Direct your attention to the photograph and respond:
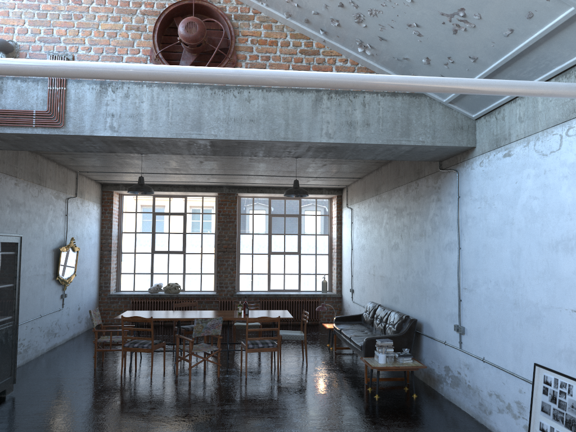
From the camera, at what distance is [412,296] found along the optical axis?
8581 millimetres

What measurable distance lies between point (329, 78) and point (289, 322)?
11774 millimetres

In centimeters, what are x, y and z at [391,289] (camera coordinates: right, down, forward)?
(202, 145, 978)

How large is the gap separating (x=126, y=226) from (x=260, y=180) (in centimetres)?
460

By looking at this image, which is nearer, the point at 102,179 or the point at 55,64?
the point at 55,64

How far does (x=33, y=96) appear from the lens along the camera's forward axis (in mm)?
5846

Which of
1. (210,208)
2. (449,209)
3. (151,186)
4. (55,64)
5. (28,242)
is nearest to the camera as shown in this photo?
(55,64)

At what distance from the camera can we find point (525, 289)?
522 cm

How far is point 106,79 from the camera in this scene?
2823 millimetres

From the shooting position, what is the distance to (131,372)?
334 inches

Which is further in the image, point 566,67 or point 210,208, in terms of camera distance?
point 210,208

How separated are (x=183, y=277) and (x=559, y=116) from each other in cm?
1190

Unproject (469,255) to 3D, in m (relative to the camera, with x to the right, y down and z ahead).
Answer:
(2.36, 0.52, 6.49)

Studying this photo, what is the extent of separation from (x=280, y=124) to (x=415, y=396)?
4.32m

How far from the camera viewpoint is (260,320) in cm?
825

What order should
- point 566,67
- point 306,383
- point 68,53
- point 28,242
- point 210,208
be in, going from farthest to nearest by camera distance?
point 210,208 → point 28,242 → point 306,383 → point 68,53 → point 566,67

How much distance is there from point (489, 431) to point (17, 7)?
753 cm

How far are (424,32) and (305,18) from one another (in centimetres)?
154

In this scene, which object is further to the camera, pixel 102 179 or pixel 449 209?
pixel 102 179

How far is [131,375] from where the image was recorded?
325 inches

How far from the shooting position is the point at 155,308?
1370cm

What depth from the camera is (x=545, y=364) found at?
15.9 ft

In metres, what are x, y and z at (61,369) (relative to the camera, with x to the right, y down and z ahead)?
(-3.93, 2.65, 8.63)
